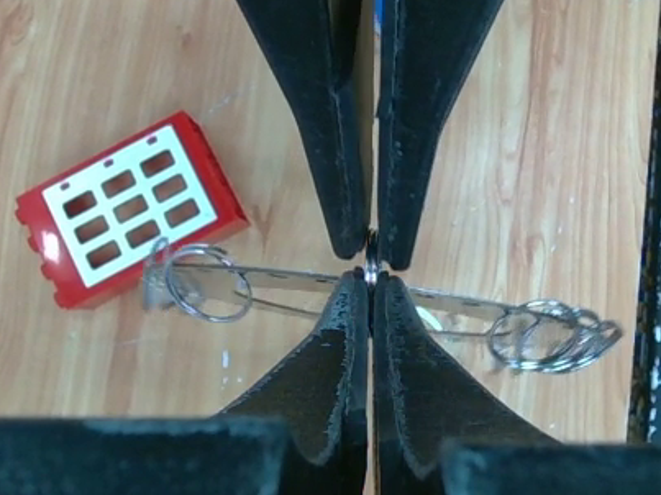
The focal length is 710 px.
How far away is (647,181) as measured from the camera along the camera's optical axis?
1.231 ft

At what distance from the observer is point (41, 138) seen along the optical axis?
1.316 ft

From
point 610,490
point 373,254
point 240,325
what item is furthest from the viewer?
point 240,325

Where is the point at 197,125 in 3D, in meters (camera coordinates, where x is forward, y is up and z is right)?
(0.394, 0.068, -0.073)

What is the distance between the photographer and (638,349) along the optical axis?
1.217 feet

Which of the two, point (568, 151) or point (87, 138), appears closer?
point (568, 151)

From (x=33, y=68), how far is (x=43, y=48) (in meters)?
0.012

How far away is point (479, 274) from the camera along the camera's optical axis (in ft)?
1.225

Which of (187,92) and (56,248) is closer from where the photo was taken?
(56,248)

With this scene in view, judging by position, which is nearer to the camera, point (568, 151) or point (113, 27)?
point (568, 151)

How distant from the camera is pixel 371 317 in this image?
0.396 ft

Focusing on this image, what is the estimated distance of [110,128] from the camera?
39.8cm

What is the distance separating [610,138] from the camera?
1.221ft

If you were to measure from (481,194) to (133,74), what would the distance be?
0.204 m

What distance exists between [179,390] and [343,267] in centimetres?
10.7

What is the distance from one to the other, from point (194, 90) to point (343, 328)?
0.310m

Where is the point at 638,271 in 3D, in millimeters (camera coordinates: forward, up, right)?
(366, -13, 163)

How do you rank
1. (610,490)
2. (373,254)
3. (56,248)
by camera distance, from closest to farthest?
(610,490), (373,254), (56,248)

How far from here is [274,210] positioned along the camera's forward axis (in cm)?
38.6

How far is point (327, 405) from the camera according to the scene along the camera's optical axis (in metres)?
0.084

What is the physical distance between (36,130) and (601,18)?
32.0 cm

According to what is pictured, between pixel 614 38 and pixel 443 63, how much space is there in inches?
12.68

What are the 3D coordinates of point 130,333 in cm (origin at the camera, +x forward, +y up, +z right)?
(38.8, -4.5, -10.6)
